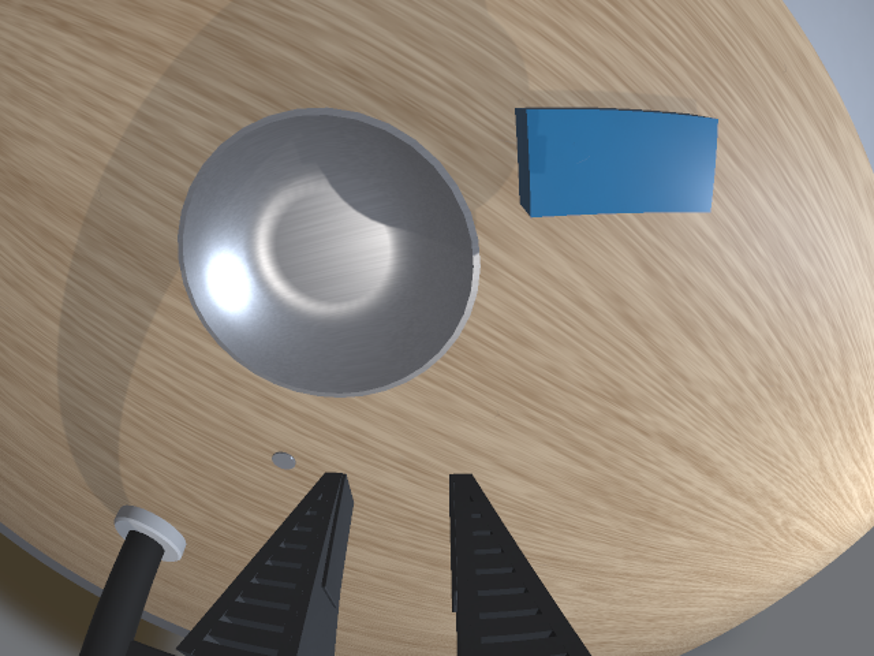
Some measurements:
Q: I want to point straight at the block at [613, 160]. In my camera view, up or down?
A: up
Q: Where does the bowl at [328, 253] sit relative to the end effector, in its frame, along all three axes?
A: left by 4.6 centimetres, up by 0.5 centimetres, forward by 13.8 centimetres
Q: Closer to the jaws, the point at [576, 279] or is it the coin at [283, 459]?
A: the point at [576, 279]
Q: Check whether the point at [176, 51] sits less than 30 centimetres away from the jaw tips. Write 1 for yes and 0 for no.
A: 1
